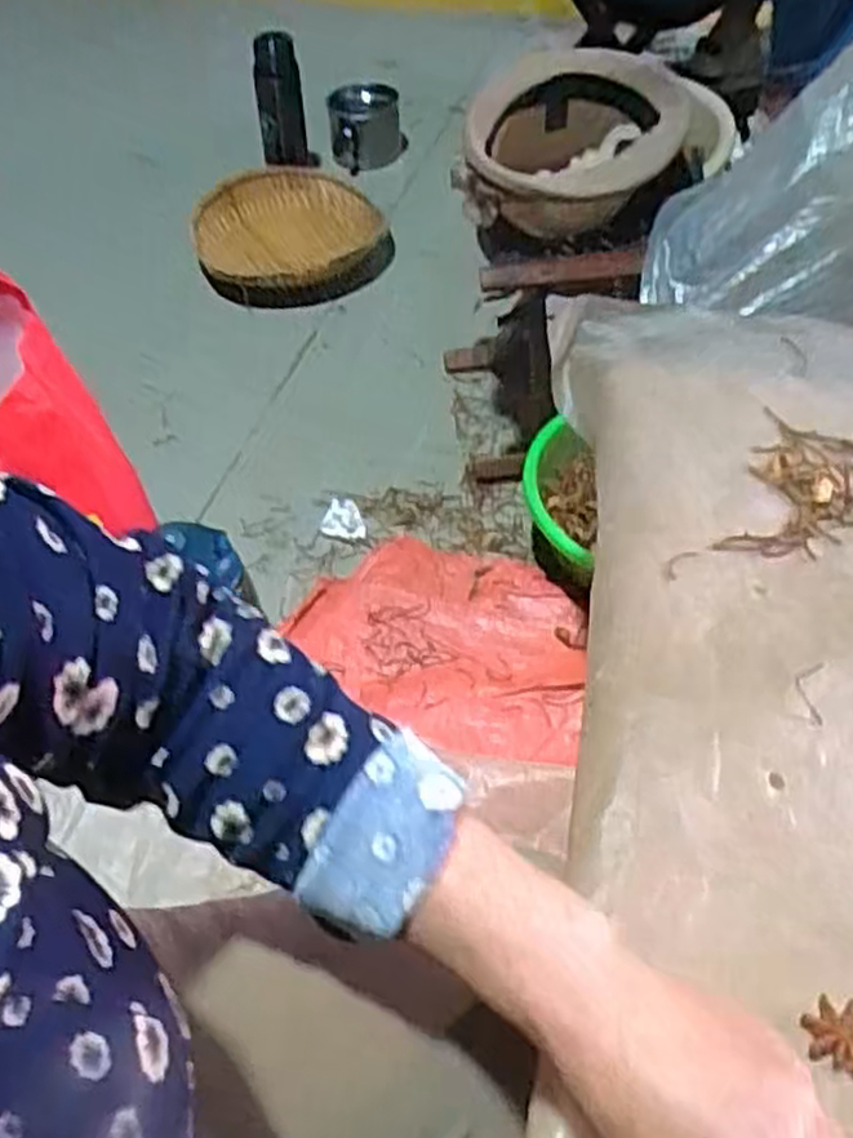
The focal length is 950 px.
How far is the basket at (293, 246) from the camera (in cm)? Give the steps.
Edges: (191, 239), (394, 239)
Physical size ~ 34.6 cm
Apparent size = 394 - 191 = 203 px
Distance = focal length * physical size / apparent size = 950 * 34.6 / 203 = 161.9 cm
